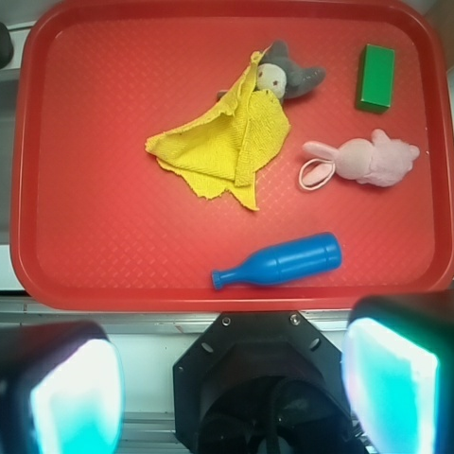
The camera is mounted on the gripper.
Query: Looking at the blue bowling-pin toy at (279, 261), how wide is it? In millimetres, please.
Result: It's about 33 mm across.
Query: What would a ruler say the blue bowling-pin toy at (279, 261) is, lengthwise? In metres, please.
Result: close to 0.108 m
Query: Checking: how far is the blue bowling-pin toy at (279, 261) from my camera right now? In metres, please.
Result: Somewhere near 0.254 m.
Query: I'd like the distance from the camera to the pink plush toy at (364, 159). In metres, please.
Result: The depth is 0.255 m.
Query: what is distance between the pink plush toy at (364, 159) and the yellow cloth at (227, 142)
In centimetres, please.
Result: It comes to 11.6 cm.
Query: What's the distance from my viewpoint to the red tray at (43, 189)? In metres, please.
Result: The red tray at (43, 189) sits about 0.281 m away.
